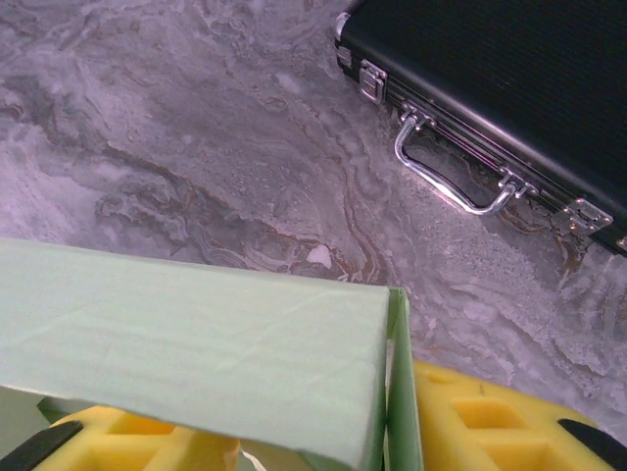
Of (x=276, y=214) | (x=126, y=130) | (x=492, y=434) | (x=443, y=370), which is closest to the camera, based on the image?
(x=492, y=434)

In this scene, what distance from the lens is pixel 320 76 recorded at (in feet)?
1.236

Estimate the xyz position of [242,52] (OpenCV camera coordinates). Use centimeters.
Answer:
(-7.6, -19.2, 39.8)

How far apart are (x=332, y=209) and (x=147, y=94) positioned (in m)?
0.237

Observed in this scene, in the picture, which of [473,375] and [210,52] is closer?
[473,375]

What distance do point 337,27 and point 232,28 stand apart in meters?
0.150

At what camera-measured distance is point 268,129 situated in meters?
0.368

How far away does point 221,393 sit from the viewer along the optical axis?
6.3 centimetres

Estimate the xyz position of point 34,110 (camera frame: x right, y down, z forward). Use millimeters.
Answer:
(-306, -137, 413)

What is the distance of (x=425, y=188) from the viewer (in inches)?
13.02

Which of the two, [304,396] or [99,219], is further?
[99,219]

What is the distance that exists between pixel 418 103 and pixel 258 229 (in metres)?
0.171

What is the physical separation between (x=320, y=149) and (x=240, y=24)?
179 mm

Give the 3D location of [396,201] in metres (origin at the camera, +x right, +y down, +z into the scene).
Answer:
(0.070, -0.030, 0.331)

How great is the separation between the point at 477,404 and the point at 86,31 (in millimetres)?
538

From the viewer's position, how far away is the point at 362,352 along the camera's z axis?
0.072m

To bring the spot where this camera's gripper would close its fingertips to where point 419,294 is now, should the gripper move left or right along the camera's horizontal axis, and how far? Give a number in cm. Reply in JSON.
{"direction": "right", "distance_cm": 8.3}

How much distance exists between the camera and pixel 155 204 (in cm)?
36.1

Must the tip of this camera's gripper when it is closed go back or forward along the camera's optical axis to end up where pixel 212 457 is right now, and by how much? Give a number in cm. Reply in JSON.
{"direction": "back", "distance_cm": 2.3}

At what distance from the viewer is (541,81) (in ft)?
0.899

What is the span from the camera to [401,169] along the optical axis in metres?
0.339

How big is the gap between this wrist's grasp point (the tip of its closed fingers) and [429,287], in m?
0.233

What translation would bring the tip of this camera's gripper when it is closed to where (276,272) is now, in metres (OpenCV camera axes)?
(-0.034, -0.004, 0.235)

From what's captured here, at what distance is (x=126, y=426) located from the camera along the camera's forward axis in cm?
6.8

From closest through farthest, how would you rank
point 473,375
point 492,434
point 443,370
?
point 492,434 → point 443,370 → point 473,375

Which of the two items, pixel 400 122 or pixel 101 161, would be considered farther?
pixel 101 161

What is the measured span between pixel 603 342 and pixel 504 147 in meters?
0.162
